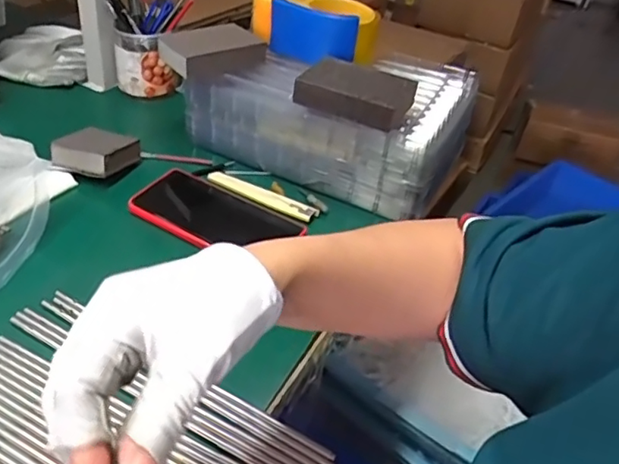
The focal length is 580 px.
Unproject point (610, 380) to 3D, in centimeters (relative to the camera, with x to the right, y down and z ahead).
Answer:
(11.8, 5.8, 24.4)

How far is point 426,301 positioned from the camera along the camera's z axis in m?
0.365

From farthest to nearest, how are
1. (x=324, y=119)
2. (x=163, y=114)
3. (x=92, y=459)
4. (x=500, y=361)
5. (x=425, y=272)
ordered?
(x=163, y=114), (x=324, y=119), (x=425, y=272), (x=500, y=361), (x=92, y=459)

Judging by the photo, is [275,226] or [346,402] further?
[346,402]

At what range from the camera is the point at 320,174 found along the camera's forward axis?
59.8cm

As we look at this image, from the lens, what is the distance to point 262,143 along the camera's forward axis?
608 mm

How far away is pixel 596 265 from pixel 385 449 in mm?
633

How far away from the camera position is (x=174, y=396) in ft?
0.745

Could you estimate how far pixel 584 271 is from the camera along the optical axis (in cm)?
27.9

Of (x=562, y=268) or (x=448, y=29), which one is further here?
(x=448, y=29)

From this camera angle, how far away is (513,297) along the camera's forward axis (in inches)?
12.48

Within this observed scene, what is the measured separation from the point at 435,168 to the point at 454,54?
104.5 cm

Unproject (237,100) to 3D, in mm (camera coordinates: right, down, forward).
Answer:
(-75, -138, 594)

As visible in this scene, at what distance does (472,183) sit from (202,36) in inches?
59.07

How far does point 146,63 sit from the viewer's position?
0.686 metres

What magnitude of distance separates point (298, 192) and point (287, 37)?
0.173 metres

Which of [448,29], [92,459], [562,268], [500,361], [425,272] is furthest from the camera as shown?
[448,29]

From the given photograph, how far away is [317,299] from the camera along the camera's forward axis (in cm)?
32.2

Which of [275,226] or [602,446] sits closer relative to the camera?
[602,446]

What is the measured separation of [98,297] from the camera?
0.242 m

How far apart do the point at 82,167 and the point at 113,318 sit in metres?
0.385

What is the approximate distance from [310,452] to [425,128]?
1.046 feet

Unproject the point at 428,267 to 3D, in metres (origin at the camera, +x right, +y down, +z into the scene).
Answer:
(0.073, 0.021, 0.368)
